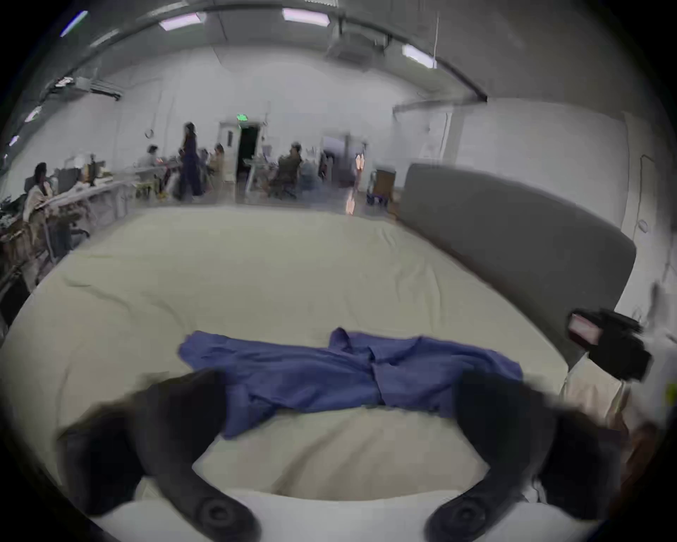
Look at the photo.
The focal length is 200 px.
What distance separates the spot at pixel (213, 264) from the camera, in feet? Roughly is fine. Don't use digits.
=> two feet
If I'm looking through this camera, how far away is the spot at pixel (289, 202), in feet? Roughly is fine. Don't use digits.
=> thirteen feet
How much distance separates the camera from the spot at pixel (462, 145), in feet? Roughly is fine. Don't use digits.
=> nineteen feet
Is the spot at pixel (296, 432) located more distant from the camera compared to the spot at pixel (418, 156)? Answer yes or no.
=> no
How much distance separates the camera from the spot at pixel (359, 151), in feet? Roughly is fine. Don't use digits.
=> twenty-one feet
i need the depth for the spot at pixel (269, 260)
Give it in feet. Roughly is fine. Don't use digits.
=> two feet
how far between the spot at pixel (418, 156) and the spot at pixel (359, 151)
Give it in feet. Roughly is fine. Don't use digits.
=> eight feet
